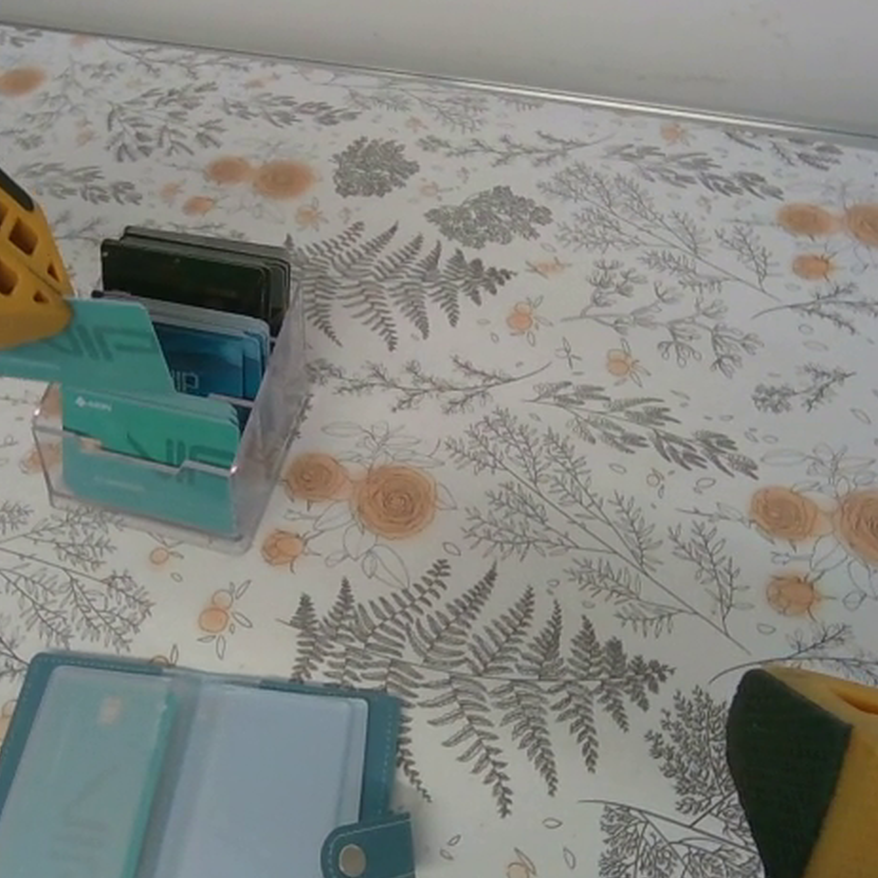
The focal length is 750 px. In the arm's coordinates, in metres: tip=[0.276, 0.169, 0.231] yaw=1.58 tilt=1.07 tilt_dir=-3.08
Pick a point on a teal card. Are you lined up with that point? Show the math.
Teal card: at (105, 344)
Where the gripper would land if it went straight down: (412, 865)
Gap right in the image ≈ -0.106 m
Gap up in the image ≈ 0.166 m
Image right, in the arm's axes = (cos(yaw), sin(yaw)) = (cos(1.58), sin(1.58)) = (-0.009, 1.000)
Image up, in the arm's axes = (-sin(yaw), cos(yaw)) = (-1.000, -0.009)
Move = gap right × image right + gap up × image up = -0.106 × (-0.009, 1.000) + 0.166 × (-1.000, -0.009) = (-0.165, -0.107) m
New position = tip + move = (0.276, 0.169) + (-0.165, -0.107) = (0.111, 0.062) m
Length of the move = √((-0.165)² + (-0.107)²) = 0.197 m
Lined up (within 0.02 m)? 0.197 ≥ 0.02, so no
